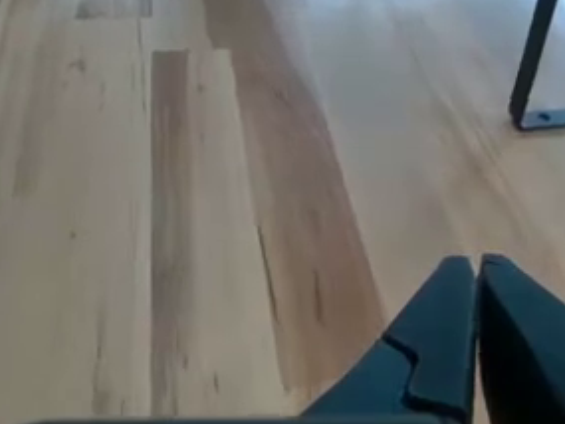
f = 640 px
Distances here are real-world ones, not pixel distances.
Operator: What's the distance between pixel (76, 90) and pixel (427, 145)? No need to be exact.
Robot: Roughly 191 mm in a straight line.
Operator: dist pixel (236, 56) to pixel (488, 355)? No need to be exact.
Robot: ~338 mm
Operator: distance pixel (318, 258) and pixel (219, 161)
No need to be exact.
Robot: Just about 79 mm.
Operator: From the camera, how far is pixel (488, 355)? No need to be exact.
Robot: Around 83 mm.
